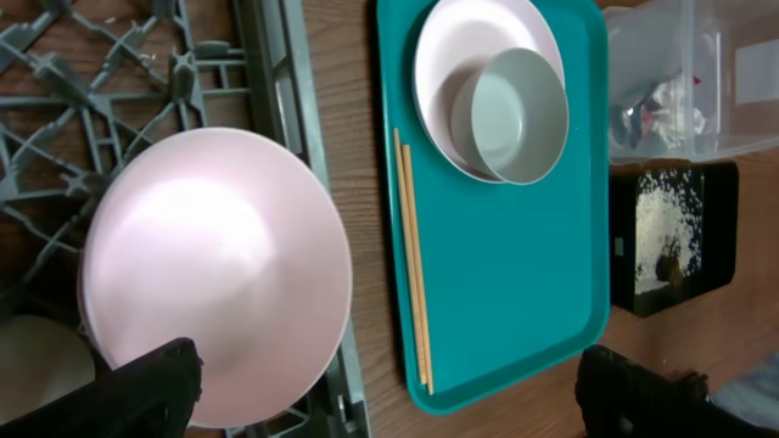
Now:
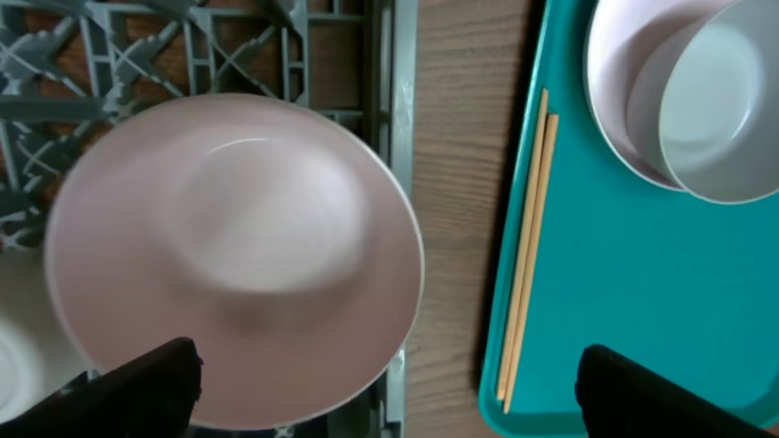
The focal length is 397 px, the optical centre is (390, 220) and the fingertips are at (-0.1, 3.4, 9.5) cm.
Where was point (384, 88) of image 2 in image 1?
[291, 137]
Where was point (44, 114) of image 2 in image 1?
out of view
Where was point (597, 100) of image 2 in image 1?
[431, 130]
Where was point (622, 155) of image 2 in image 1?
[458, 165]
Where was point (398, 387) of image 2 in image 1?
[353, 372]
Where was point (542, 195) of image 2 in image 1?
[412, 206]
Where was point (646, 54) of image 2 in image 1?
[453, 95]
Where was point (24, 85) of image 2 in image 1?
out of view
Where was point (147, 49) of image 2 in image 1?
[48, 135]
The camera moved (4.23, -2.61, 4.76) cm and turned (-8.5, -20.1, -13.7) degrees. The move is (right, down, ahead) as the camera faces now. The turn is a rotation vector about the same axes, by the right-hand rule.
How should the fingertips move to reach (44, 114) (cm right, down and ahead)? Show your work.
Same point in image 1: out of view, so can't triangulate
Depth ≈ 21.9 cm
Right of the camera ≈ -19.4 cm
Down from the camera ≈ -5.9 cm
From the fingertips = (right, down, depth) − fingertips = (-19.4, -5.9, 21.9) − (-0.1, 3.4, 9.5) = (-19.3, -9.3, 12.4) cm
Is that point where the fingertips would close? no
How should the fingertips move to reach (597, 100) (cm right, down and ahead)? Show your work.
Same point in image 1: (431, 130)
Lens distortion: small
With the camera's turn undone = (431, 130) rotated by (8.5, 20.1, 13.7) degrees = (621, 83)
Parallax in x = 621 − 597 = 24 px
Pixels from centre = 621 − 390 = 231 px
Depth = (focal length × move right − pixels from centre × move ahead) / parallax = (397 × 4.23 − 231 × 4.76) / 24 = (1679.31 − 1099.56) / 24 = 579.75 / 24 = 24.2 cm
Right of the camera = (x − centre x) × depth / focal length = (597 − 390) × 24.2 / 397 = 12.6 cm
Down from the camera = (y − centre y) × depth / focal length = (100 − 220) × 24.2 / 397 = -7.3 cm
From the fingertips = (right, down, depth) − fingertips = (12.6, -7.3, 24.2) − (-0.1, 3.4, 9.5) = (12.7, -10.7, 14.7) cm
Is that point where the fingertips would close? no
